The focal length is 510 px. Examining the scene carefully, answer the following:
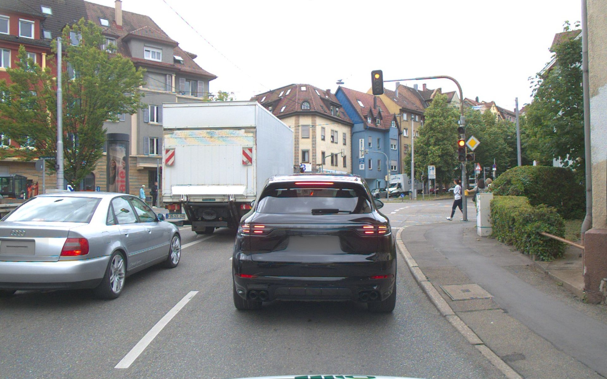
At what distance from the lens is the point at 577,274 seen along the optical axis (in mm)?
7136

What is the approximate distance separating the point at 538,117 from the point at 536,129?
1.13m

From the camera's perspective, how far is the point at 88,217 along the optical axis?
261 inches

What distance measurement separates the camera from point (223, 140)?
43.4 feet

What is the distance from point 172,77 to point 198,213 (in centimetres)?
4493

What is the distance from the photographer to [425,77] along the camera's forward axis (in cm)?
2125

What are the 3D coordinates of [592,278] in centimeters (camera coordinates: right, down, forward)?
(348, 108, 626)

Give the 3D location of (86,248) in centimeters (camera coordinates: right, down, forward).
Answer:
(-268, 71, 618)

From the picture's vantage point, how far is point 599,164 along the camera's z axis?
6359 millimetres

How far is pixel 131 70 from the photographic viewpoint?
31.2 metres

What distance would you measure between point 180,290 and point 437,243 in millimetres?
6652

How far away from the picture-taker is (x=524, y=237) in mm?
9506

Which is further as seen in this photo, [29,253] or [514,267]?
[514,267]

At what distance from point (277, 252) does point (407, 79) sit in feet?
58.0

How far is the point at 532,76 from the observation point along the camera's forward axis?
1627cm

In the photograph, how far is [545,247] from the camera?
337 inches

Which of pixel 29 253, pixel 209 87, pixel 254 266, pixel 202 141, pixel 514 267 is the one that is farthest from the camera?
pixel 209 87

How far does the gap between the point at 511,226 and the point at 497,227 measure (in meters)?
1.93

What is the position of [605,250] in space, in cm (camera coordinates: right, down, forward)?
(361, 74, 620)

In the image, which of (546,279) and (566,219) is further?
(566,219)

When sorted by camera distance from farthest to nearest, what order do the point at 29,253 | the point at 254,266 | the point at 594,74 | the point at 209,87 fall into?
the point at 209,87 → the point at 594,74 → the point at 29,253 → the point at 254,266

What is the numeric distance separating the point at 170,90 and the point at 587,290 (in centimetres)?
5301

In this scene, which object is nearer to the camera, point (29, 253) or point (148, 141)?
point (29, 253)
